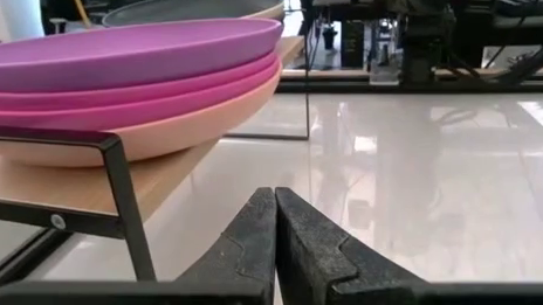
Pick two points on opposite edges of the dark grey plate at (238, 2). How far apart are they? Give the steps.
True size ≈ 19.4 cm
Opposite edges: (113, 10), (283, 3)
Size in pixels = √((283 − 113)² + (10 − 3)²) = 170 px
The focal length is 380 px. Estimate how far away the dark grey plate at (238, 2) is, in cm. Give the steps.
Depth = focal length × true size / size in pixels = 380 × 19.4 / 170 = 43.4 cm
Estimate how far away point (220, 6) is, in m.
0.466
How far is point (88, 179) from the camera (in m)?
0.175
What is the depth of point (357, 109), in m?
0.647
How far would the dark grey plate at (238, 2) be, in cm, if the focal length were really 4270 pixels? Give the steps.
Depth = focal length × true size / size in pixels = 4270 × 19.4 / 170 = 487.3 cm
